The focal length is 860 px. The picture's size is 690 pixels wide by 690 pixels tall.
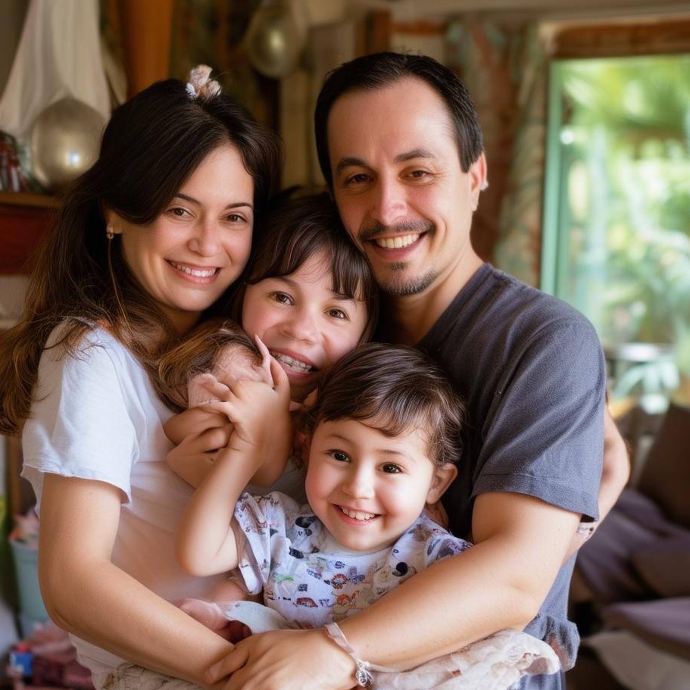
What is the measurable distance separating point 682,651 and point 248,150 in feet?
6.83

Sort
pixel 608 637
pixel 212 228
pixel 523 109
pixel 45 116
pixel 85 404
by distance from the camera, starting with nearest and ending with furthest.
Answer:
pixel 85 404, pixel 212 228, pixel 45 116, pixel 608 637, pixel 523 109

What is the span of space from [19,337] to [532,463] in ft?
2.88

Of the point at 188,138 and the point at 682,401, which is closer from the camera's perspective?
the point at 188,138

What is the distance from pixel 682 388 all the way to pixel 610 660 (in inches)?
78.9

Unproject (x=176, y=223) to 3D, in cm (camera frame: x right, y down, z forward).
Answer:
(-29, -21, 148)

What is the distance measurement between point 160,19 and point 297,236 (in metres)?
1.95

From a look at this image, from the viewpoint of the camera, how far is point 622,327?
15.4 ft

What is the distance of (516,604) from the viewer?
3.96 ft

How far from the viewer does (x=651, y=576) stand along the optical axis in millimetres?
3110

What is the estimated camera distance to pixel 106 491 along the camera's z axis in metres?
1.24

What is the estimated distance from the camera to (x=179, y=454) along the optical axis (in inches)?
53.4

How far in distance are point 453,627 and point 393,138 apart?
85cm

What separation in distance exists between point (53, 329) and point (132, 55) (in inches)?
77.9

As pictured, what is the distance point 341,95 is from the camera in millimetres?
1631

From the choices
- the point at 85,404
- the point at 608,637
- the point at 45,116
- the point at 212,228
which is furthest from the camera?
the point at 608,637

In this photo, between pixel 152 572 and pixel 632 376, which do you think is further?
pixel 632 376

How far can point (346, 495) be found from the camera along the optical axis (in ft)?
4.26

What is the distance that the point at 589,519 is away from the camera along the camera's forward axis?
1313mm

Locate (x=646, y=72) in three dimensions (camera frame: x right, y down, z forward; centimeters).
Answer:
(157, -142, 447)

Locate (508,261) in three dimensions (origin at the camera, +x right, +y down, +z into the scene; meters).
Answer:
(0.83, -0.43, 4.39)

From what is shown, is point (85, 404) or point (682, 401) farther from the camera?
point (682, 401)

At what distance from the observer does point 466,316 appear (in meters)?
1.54
